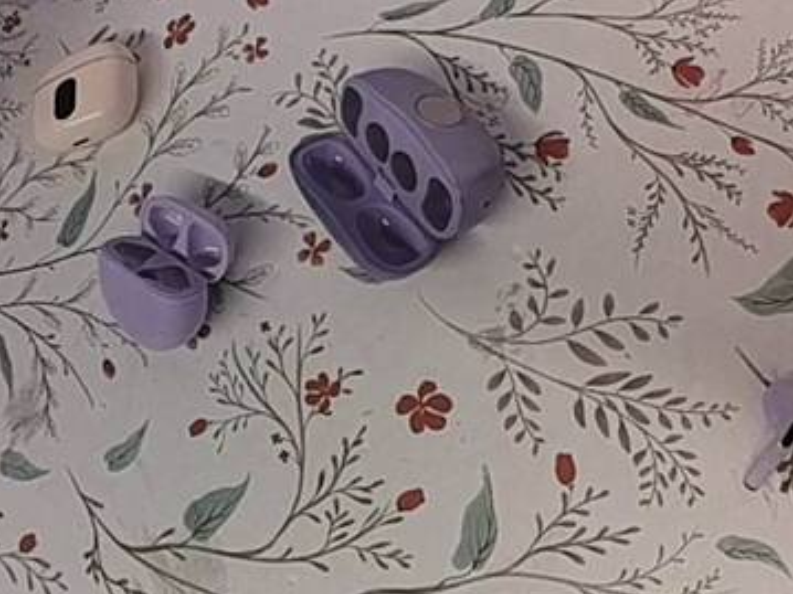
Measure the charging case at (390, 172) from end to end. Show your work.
Actual size: about 5.6 cm
Edge pixels: (331, 232), (459, 104)
Size in the image = sqrt((459 - 331)^2 + (232 - 104)^2) = 181 px
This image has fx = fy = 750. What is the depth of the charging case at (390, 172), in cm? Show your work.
Depth = focal length * actual size / size in the image = 750 * 5.6 / 181 = 23.2 cm
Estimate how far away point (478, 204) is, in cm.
21.6
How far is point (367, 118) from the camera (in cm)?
22.8
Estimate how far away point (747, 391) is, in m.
0.202
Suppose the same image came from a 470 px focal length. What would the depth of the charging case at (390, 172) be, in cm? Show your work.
Depth = focal length * actual size / size in the image = 470 * 5.6 / 181 = 14.5 cm
